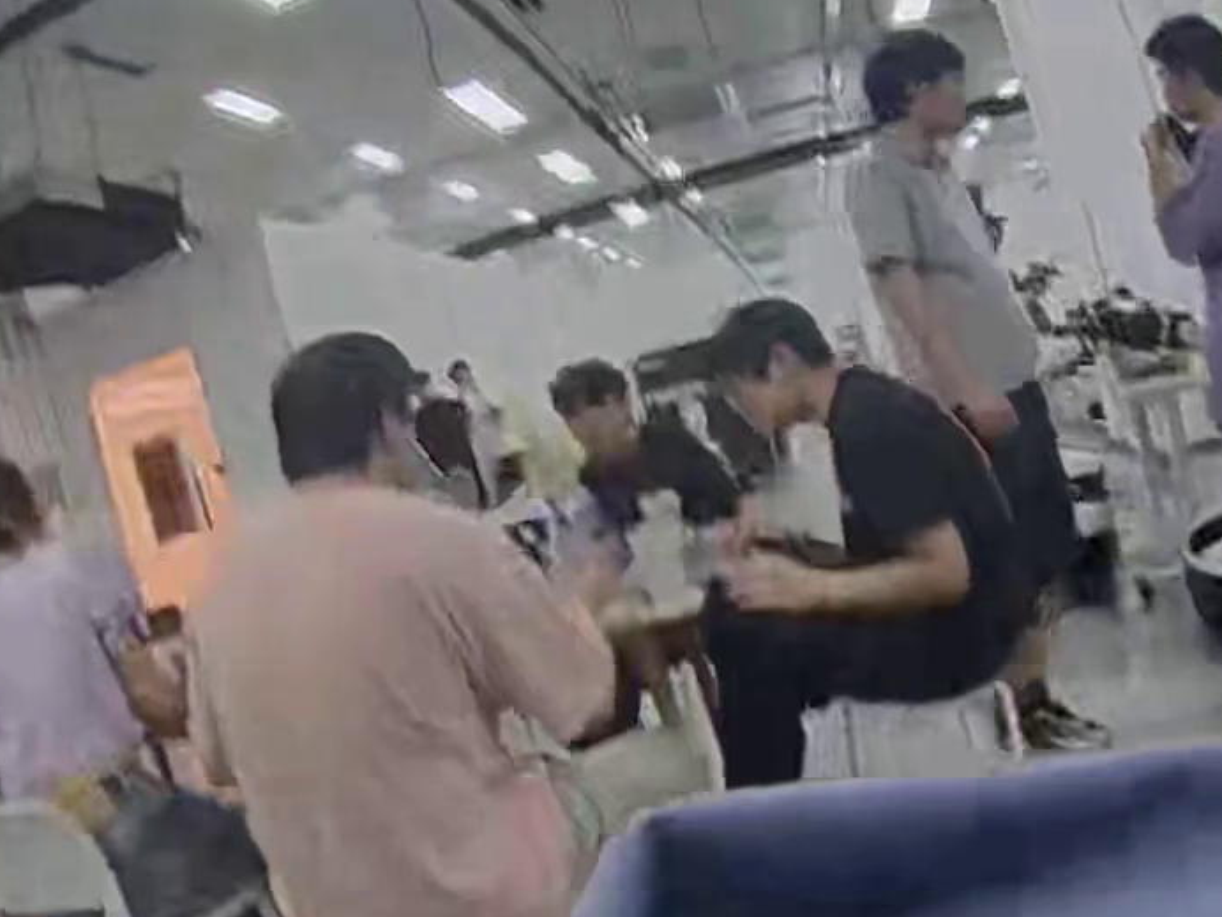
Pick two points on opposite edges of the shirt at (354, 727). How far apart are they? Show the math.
Physical size: about 48.0 cm
Endpoints: (191, 694), (534, 765)
Size in pixels = sqrt((534 - 191)^2 + (765 - 694)^2) = 350 px
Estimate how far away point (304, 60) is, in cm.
666.9
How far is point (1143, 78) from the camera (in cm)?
448.3
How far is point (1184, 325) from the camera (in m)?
2.208
